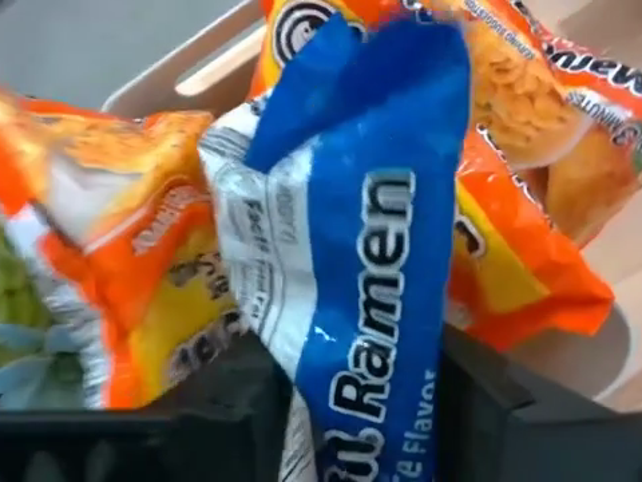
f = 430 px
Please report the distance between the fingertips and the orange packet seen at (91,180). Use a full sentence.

The orange packet seen at (91,180) sits 7.3 cm from the gripper's fingertips.

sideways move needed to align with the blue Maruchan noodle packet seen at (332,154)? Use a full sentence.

Relative to the jaws, the side-to-side position of the blue Maruchan noodle packet seen at (332,154) is 0.6 cm to the left.

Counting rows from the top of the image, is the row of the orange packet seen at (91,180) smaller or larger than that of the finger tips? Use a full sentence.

The row number is smaller for the orange packet seen at (91,180).

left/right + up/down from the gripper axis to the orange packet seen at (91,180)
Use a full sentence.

To center the orange packet seen at (91,180) on the tool axis, the gripper moves 6.4 cm to the left and 3.4 cm up.

